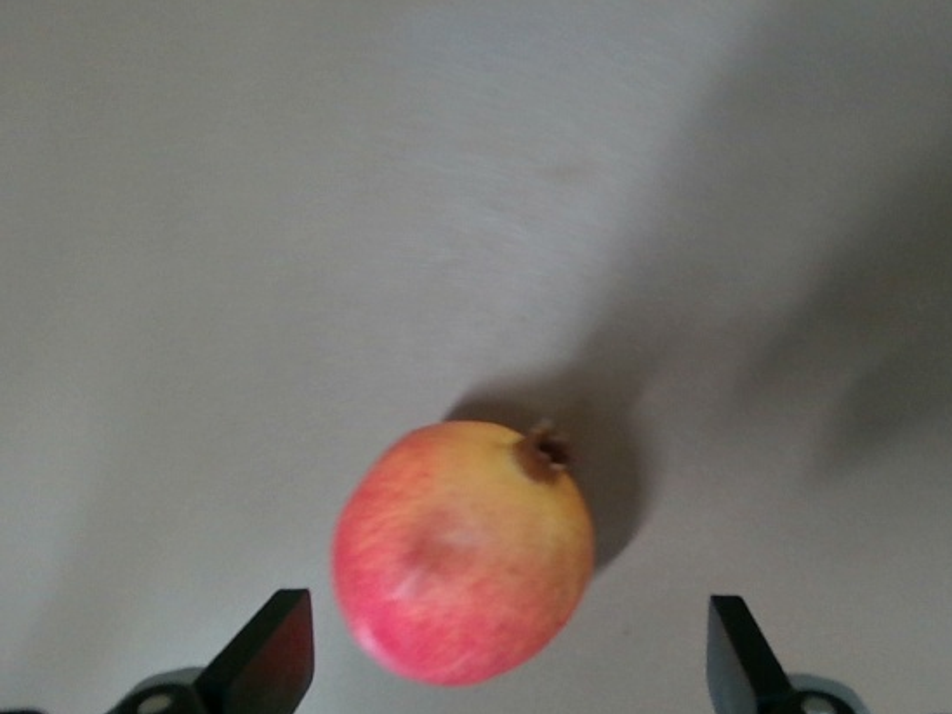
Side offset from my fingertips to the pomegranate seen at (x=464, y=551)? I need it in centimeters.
left: 1.4 cm

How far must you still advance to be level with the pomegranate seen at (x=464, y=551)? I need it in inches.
0.4 in

